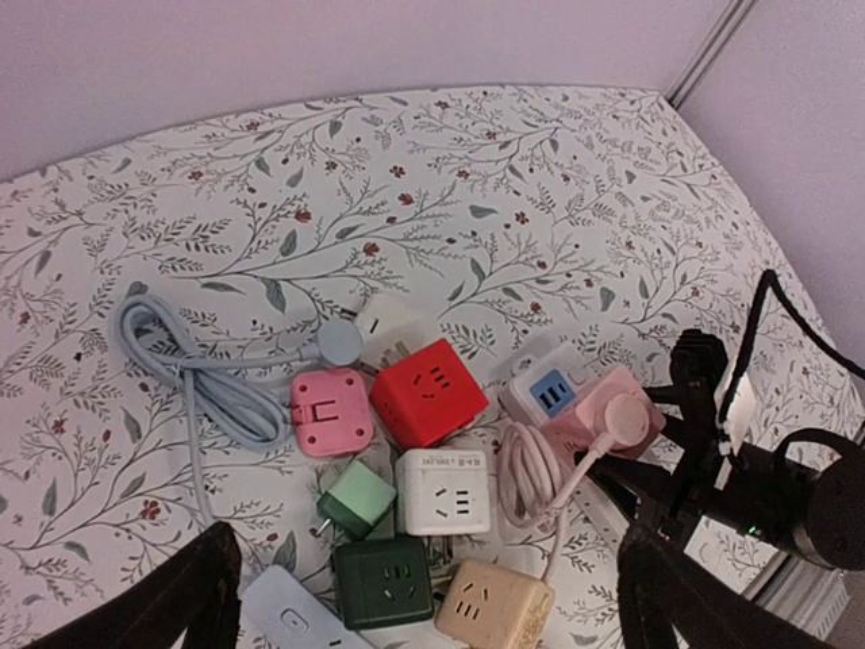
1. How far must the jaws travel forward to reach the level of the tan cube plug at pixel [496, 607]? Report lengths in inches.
3.4 in
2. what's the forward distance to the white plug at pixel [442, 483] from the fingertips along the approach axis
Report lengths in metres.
0.152 m
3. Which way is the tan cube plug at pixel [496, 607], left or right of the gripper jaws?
right
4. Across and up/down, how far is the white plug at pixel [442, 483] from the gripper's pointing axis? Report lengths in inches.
0.3 in to the right / 5.1 in down
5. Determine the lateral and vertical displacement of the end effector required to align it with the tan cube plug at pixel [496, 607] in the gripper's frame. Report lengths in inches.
1.7 in to the right / 7.1 in down
